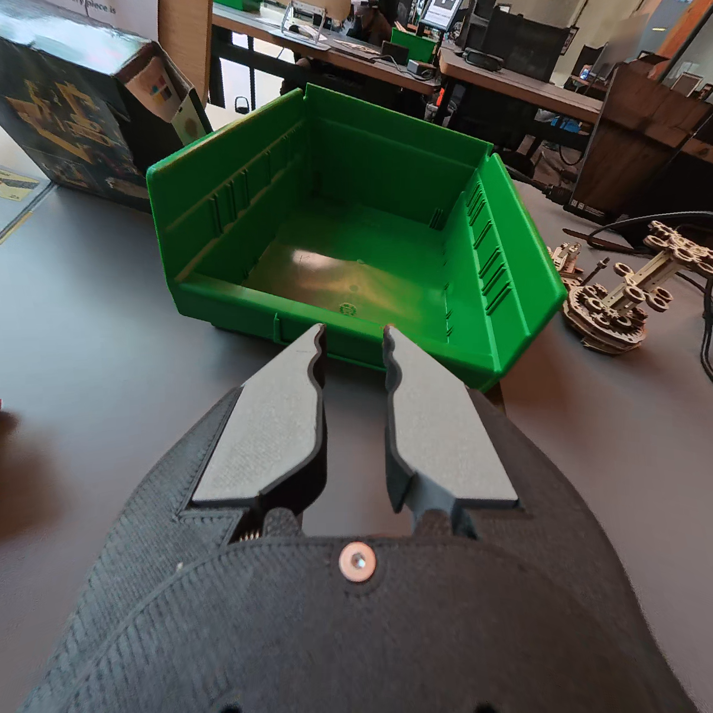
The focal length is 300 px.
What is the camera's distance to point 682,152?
460mm

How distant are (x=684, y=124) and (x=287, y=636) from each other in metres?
0.760

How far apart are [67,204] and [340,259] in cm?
24.7

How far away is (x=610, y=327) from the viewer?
250 mm

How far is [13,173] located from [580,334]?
525 mm

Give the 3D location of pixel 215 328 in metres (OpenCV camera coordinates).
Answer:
(-0.103, -0.020, 0.218)

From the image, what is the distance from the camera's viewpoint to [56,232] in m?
0.243

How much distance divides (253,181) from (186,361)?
14.9 cm

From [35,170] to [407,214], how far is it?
390 mm

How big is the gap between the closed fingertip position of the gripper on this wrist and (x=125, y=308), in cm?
17.5

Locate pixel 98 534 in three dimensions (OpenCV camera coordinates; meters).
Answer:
(-0.115, 0.079, 0.133)

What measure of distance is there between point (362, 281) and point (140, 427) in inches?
8.24

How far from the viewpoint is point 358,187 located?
0.376 metres

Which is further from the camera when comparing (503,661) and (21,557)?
(21,557)

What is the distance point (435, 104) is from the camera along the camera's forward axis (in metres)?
2.316

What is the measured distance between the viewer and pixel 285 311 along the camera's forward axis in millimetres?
174

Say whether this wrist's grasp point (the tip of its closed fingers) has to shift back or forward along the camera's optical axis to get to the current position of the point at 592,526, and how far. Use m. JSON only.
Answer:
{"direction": "back", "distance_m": 0.094}

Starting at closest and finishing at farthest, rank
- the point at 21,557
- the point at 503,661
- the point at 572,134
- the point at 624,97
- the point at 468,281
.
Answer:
the point at 503,661 → the point at 21,557 → the point at 468,281 → the point at 624,97 → the point at 572,134

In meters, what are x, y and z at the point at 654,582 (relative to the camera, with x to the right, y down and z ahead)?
(0.147, 0.111, 0.147)

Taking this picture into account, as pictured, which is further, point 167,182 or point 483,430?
point 167,182

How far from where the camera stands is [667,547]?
16.0 centimetres

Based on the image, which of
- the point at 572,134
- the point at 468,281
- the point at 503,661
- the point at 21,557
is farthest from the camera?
the point at 572,134

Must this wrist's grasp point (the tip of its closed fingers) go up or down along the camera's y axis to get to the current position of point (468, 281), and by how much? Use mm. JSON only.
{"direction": "up", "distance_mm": 52}

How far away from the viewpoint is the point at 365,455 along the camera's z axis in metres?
0.183

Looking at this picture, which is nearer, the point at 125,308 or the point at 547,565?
the point at 547,565

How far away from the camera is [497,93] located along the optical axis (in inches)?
58.78

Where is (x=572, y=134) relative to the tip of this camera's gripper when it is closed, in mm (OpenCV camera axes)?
(1054, -1069, 1307)
